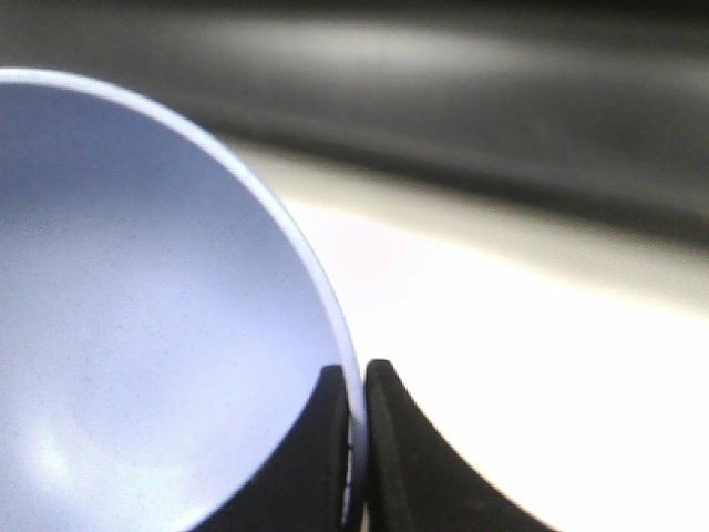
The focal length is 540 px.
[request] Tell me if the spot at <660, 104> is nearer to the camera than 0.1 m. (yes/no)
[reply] no
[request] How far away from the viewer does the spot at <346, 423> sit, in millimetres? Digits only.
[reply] 90
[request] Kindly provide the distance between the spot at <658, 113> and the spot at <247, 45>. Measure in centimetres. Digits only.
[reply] 24.3
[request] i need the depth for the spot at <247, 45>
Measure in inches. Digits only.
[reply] 13.9
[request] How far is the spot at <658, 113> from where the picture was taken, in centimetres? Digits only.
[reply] 25.4
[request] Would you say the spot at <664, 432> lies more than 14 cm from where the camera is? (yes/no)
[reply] yes
